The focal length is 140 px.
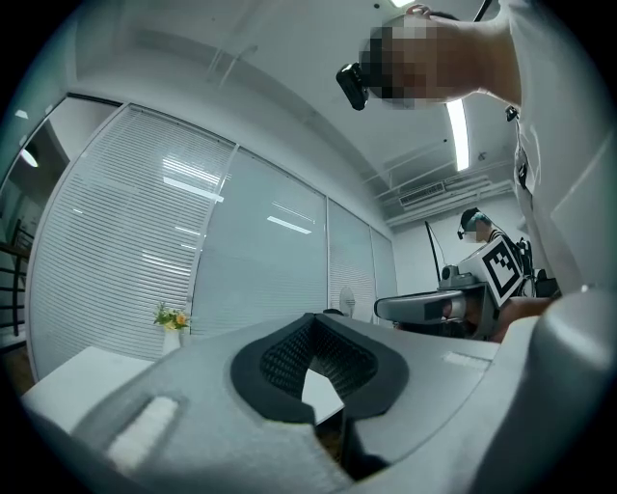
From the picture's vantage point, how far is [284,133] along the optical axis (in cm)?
147.2

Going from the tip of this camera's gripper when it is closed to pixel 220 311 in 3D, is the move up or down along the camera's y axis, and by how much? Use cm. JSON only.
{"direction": "down", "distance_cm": 33.3}

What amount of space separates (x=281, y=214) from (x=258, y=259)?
441 mm

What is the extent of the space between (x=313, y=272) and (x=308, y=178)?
103.3cm

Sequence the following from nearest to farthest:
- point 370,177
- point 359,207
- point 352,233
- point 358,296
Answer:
point 358,296
point 352,233
point 359,207
point 370,177

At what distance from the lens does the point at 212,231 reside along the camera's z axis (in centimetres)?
81.5

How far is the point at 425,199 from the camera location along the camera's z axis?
2229 mm

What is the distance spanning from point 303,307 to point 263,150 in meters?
1.468

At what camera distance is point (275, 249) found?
3.579 ft

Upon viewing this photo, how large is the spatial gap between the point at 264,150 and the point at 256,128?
0.980ft

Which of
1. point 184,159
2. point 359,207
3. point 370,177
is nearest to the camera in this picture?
point 184,159

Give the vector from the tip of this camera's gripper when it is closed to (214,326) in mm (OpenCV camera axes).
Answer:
(-558, 414, 578)

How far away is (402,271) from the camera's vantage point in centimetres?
272.9

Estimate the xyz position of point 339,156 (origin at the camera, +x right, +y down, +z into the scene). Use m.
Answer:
(0.518, -1.546, 2.272)

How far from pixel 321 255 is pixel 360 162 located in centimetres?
215.3

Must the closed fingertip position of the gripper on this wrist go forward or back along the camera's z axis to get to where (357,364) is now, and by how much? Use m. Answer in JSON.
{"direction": "back", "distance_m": 0.049}

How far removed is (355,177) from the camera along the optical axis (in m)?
2.487

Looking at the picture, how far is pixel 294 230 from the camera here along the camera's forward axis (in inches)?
49.68

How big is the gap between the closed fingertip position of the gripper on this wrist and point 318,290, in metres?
1.215

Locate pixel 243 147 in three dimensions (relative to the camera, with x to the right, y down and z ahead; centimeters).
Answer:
(-57.8, -85.7, 105.8)

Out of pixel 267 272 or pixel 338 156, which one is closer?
pixel 267 272

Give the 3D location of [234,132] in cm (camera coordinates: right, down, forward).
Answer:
(-67.4, -101.5, 102.4)

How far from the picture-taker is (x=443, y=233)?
2.365m

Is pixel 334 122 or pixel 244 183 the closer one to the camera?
pixel 244 183

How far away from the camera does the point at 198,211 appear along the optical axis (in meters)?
0.772

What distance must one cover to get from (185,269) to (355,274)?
5.395ft
